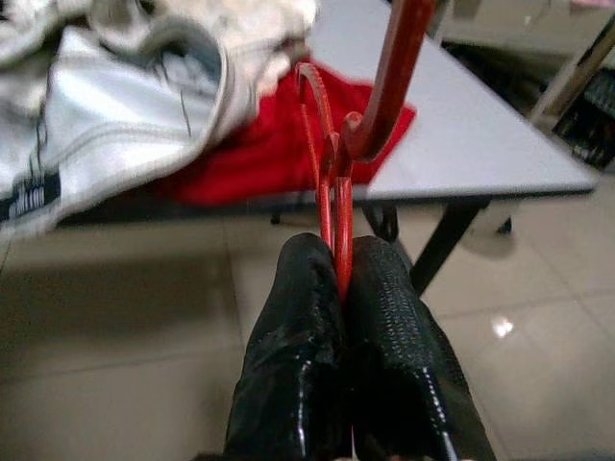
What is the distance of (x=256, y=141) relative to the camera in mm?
241

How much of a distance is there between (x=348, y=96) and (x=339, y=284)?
269mm

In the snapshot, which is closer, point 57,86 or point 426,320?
point 426,320

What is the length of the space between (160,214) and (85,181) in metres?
0.041

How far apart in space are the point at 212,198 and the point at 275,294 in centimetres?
15.7

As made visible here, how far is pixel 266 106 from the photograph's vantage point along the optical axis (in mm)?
271

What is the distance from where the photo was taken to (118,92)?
209 mm

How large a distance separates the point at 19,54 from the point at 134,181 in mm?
125

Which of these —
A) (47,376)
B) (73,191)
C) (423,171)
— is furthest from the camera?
(47,376)

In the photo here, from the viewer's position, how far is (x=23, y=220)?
0.606ft

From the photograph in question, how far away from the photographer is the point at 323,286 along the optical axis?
0.221 ft

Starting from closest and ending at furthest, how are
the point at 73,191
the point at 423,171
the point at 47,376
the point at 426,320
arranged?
the point at 426,320, the point at 73,191, the point at 423,171, the point at 47,376

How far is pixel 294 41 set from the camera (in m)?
0.369

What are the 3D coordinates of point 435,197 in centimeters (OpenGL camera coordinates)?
(9.2, 2.2, -27.3)

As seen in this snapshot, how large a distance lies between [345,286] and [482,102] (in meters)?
0.388

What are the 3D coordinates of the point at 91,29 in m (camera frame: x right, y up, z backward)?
(-0.148, 0.137, -0.260)

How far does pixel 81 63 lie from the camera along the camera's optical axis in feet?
0.714

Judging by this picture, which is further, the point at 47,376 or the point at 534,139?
the point at 47,376

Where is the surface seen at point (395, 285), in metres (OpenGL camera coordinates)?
(0.016, -0.010, -0.069)

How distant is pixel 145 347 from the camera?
86.9 centimetres

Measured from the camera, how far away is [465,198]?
0.283 metres

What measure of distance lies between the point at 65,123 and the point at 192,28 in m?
0.093

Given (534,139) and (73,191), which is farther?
(534,139)
